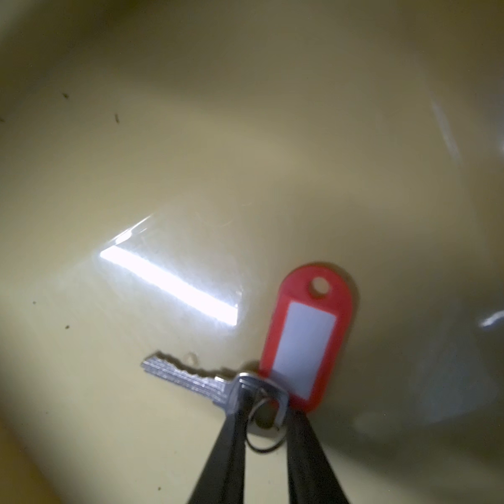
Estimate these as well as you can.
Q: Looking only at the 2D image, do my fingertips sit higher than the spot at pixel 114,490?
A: Yes.
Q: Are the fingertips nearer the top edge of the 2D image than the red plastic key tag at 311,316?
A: No.
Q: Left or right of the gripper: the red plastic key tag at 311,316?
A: Right!
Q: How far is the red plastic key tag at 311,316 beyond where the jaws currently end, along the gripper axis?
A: 1 cm ahead.
